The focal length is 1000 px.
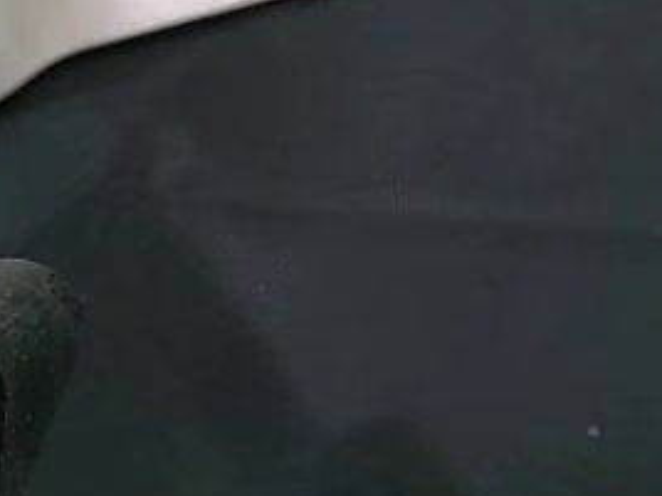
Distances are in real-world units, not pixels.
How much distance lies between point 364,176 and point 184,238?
1.53 inches

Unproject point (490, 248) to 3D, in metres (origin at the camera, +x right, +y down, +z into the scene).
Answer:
(0.028, 0.000, 0.176)

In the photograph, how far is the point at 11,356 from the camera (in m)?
0.084

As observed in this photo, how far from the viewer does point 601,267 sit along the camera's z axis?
16.5 cm

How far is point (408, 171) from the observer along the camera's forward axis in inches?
7.74

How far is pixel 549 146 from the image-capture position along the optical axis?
0.619 feet

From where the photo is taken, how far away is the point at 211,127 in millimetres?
229

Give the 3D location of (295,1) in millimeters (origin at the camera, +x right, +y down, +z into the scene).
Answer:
(-9, -65, 257)

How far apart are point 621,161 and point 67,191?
124 mm

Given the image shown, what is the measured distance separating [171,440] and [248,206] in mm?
56

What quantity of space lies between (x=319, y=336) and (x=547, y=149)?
2.20 inches

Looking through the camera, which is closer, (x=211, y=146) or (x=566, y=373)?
(x=566, y=373)

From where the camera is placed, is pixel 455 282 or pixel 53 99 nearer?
pixel 455 282

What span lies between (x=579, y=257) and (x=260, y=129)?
0.083 meters

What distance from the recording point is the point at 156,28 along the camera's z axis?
0.267 metres

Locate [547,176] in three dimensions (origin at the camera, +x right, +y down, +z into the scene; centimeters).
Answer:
(3.9, -1.3, 18.3)

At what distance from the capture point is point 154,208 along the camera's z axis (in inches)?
8.46

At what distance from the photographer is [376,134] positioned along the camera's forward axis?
20.7 centimetres

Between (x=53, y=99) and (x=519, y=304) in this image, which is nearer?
(x=519, y=304)

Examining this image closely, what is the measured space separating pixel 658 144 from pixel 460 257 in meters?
0.041

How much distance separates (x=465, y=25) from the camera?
22.3 cm
